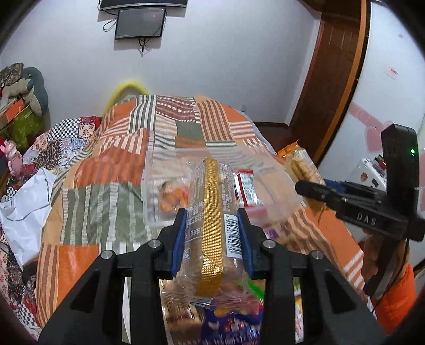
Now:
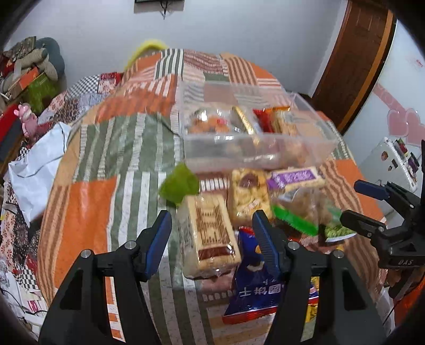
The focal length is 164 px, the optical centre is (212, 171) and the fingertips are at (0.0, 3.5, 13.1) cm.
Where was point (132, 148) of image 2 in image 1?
[109, 218]
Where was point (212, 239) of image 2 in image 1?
[176, 309]
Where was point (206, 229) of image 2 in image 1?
[172, 302]
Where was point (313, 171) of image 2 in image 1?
[276, 229]
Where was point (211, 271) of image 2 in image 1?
[177, 330]
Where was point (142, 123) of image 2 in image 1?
[115, 192]
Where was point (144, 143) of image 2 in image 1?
[118, 214]
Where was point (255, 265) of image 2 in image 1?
[214, 322]
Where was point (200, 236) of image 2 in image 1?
[167, 308]
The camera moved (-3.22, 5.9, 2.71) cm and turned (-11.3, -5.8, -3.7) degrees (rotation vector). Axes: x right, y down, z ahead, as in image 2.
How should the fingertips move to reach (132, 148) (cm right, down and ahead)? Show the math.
In image 1: (109, 218)
Lens distortion: too large to triangulate
Depth ≈ 23.9 cm
Right of the camera ≈ -12.9 cm
Down from the camera ≈ -3.7 cm
Offset = (right, down, depth) - fingertips = (-12.9, -3.7, 23.9) - (0.0, 3.5, 13.1) = (-12.9, -7.2, 10.8) cm
Between the fingers? no
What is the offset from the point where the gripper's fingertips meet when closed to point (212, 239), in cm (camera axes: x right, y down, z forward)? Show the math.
In image 1: (176, 309)
Lens distortion: too large to triangulate
Depth ≈ 12.4 cm
Right of the camera ≈ 0.0 cm
Down from the camera ≈ 5.5 cm
Offset = (right, down, depth) - fingertips = (0.0, 5.5, 12.4) - (0.0, 3.5, 13.1) = (0.0, 2.0, -0.7) cm
Between the fingers? maybe
